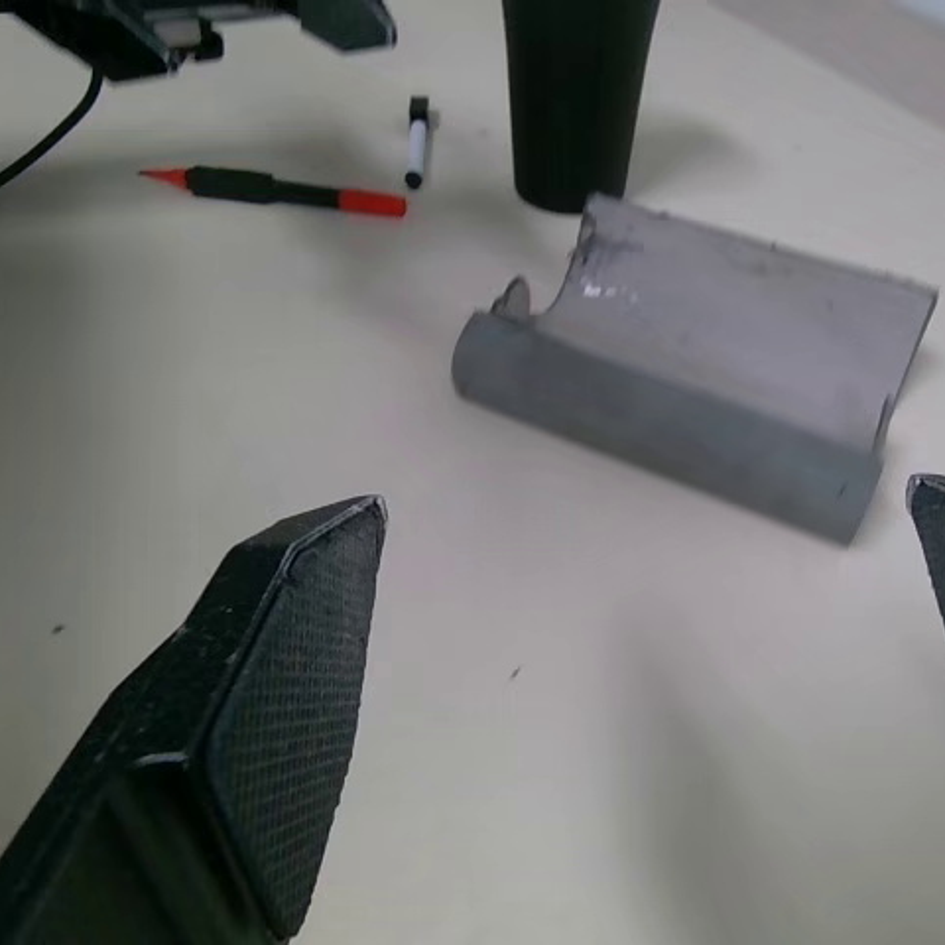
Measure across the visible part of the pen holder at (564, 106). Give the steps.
Real span ≈ 6.0 cm
Endpoints: (512, 106), (638, 106)
Apparent span = 638 - 512 = 126 px
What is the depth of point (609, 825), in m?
0.185
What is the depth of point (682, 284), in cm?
32.3
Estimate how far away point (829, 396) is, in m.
0.302
